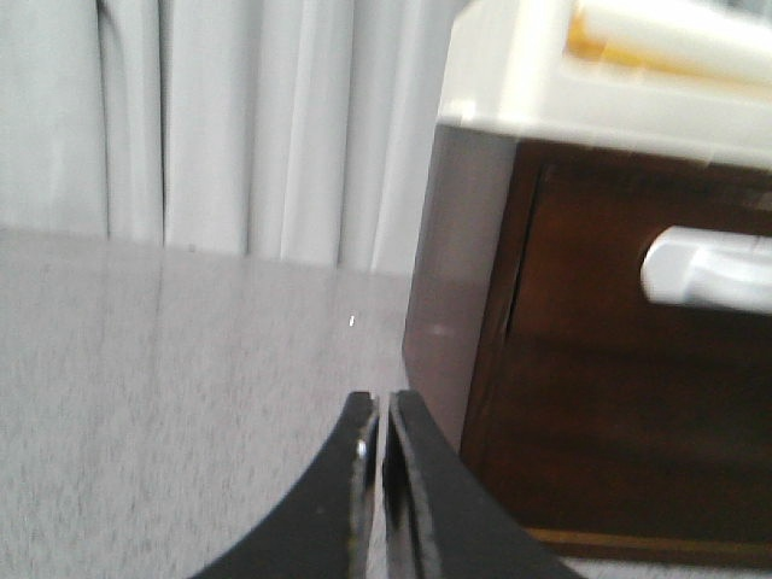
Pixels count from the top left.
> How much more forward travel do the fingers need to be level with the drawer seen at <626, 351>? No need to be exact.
159 mm.
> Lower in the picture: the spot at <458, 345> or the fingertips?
The fingertips.
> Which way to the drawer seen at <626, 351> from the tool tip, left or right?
Right.
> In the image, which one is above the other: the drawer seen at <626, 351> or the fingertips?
The drawer seen at <626, 351>.
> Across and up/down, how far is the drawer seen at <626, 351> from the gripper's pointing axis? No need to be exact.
Right 119 mm, down 69 mm.
